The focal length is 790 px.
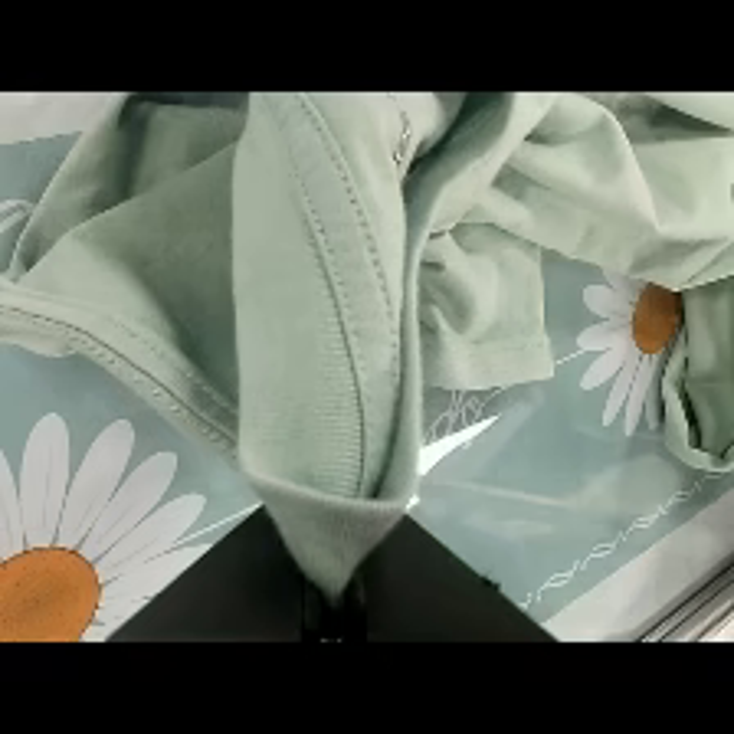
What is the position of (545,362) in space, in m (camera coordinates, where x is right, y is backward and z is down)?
(0.088, -0.339, -0.008)

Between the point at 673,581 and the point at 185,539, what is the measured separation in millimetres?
324

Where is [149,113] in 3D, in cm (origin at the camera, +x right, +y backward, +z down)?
(-5.7, -23.1, -7.8)

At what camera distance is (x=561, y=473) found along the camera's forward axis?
384 millimetres

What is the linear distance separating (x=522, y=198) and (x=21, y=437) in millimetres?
196

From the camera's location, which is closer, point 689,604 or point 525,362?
point 525,362

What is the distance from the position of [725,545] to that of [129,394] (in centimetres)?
40.7

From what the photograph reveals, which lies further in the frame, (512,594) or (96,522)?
(512,594)

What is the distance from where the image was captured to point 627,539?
1.406ft

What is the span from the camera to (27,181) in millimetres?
219

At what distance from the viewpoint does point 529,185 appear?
0.972 ft

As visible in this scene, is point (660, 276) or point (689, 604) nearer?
point (660, 276)

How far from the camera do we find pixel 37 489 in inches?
9.38

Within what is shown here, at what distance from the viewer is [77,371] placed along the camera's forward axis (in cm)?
23.8

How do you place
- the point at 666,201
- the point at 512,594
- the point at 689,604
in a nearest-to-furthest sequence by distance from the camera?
the point at 666,201 → the point at 512,594 → the point at 689,604

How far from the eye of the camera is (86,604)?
0.835 ft

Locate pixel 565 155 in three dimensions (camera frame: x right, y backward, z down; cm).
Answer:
(8.1, -28.7, -8.2)

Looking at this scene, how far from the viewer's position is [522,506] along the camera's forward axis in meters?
0.372

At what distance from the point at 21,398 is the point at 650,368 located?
31.1 cm

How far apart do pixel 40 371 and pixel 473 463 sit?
0.625 feet

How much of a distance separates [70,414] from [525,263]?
0.621 feet

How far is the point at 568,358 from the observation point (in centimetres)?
36.9

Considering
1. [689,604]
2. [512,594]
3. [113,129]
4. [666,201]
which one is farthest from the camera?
[689,604]
